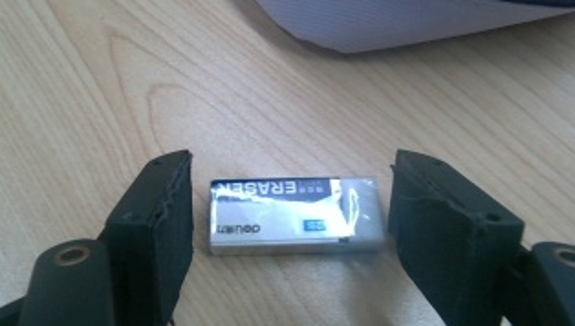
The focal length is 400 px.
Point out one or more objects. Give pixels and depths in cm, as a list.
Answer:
- small wrapped eraser (293, 215): 9.8 cm

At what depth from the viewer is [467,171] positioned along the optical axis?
4.77 inches

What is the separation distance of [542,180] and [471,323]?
0.069 m

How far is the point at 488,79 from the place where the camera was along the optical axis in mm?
137

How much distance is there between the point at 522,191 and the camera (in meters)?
0.120

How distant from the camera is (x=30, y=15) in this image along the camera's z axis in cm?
13.4

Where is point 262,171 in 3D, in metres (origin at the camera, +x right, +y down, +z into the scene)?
(-0.007, 0.002, 0.115)

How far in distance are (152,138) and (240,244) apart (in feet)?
0.148

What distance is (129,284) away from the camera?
67mm

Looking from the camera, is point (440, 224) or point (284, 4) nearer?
point (440, 224)

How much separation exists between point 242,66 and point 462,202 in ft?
0.275

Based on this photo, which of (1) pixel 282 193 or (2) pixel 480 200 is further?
(1) pixel 282 193

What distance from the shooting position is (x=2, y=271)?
9.7 centimetres

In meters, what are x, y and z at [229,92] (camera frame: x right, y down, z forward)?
(-0.019, -0.023, 0.126)

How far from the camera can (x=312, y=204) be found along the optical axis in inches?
3.95

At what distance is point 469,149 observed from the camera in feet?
0.408

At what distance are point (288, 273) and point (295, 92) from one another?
0.057 meters

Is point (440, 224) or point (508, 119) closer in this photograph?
point (440, 224)
